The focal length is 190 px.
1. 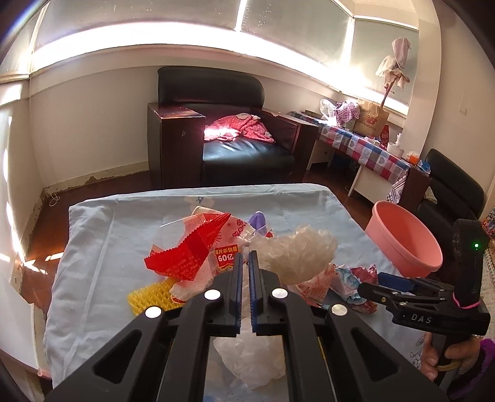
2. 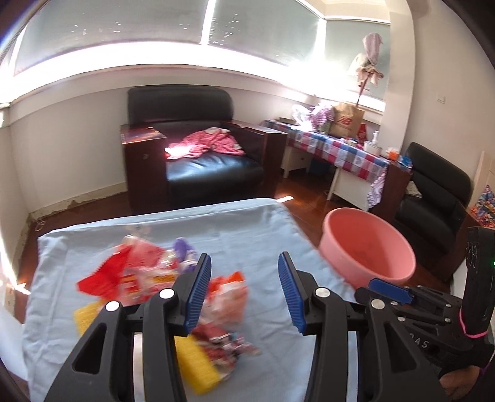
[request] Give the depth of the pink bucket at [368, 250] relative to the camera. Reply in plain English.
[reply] Depth: 410 millimeters.
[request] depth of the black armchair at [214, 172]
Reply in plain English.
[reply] Maybe 921 millimeters.
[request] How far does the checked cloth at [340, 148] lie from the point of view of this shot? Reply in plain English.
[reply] Its depth is about 1326 millimeters.
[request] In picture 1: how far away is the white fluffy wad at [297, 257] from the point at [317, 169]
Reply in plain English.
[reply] 1971 millimeters
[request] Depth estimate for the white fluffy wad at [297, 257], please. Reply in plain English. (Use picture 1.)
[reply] Around 145 millimeters.
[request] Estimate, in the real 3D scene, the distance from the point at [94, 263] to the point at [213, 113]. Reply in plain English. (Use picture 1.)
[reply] About 1178 millimeters.
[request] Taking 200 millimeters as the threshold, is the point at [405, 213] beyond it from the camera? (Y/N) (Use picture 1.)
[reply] Y
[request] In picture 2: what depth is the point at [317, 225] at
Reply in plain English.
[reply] Maybe 1250 millimeters.
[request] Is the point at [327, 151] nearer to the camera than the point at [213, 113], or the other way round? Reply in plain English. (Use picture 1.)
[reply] I'd say the point at [213, 113].
